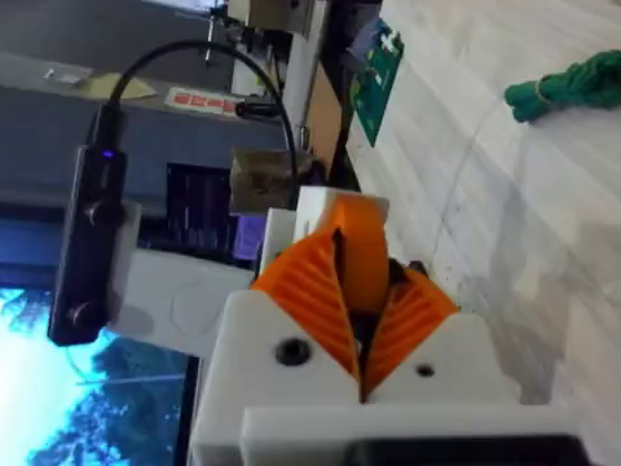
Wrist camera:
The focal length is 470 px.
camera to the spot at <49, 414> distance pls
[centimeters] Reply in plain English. The distance from the camera to the spot at <49, 414> is 346.6 cm.
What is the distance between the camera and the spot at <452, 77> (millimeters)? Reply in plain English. From the lens, the spot at <452, 77> is about 487 mm away.
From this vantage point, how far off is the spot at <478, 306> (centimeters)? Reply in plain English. From the viewpoint of this photo, the spot at <478, 306> is 39.5 cm away.
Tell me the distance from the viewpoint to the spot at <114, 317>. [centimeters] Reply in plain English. In this image, the depth of the spot at <114, 317> is roughly 31.5 cm.
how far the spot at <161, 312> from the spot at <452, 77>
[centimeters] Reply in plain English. Going straight from the spot at <161, 312> to the spot at <452, 77> covers 37.0 cm.
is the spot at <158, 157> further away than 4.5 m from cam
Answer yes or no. No.
